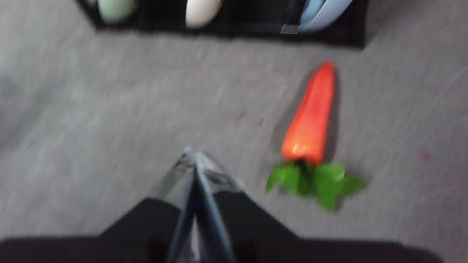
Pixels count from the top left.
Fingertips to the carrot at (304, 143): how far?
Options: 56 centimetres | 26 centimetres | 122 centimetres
26 centimetres
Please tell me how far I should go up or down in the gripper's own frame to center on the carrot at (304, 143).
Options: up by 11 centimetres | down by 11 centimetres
down by 11 centimetres
